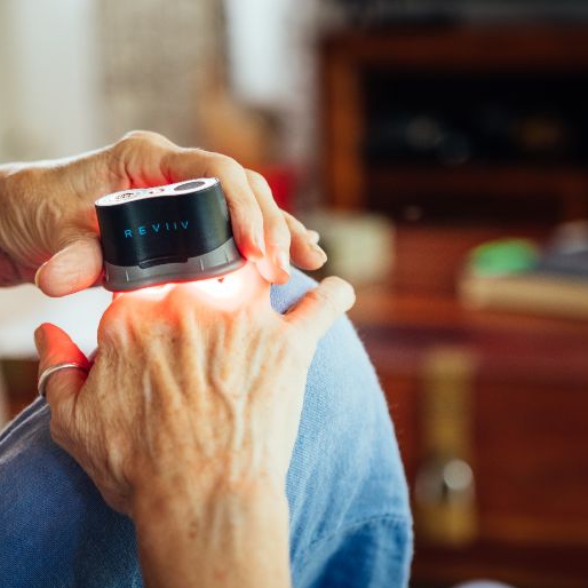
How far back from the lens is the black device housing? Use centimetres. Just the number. 68.3
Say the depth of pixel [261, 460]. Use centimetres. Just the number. 65.2
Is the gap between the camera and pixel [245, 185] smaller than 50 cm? no
